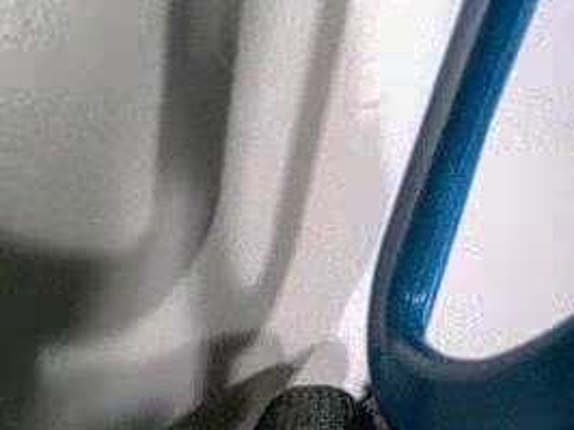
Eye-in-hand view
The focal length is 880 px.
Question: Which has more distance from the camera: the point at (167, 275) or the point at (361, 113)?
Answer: the point at (361, 113)

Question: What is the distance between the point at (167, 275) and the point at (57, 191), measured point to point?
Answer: 1.7cm

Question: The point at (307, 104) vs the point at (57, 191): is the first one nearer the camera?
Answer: no

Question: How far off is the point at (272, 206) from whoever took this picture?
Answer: 9.7cm

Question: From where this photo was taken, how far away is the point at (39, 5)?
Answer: 6.5cm

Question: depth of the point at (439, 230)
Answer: 7.5cm

